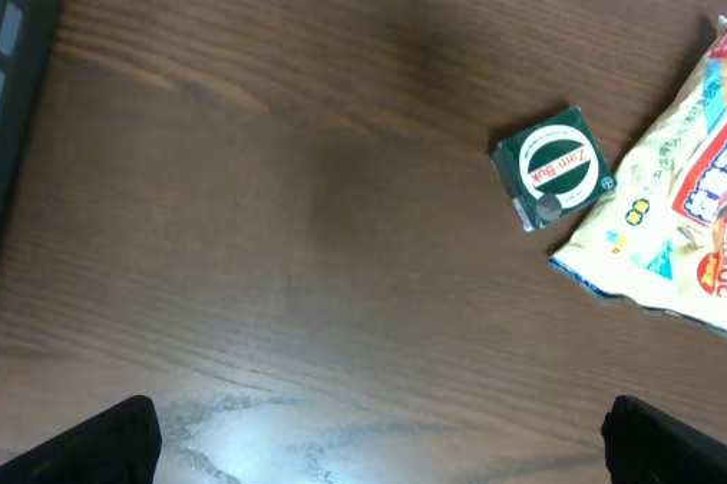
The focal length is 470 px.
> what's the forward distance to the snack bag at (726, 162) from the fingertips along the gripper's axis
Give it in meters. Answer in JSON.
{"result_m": 0.217}
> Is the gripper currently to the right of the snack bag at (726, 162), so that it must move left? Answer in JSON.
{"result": false}
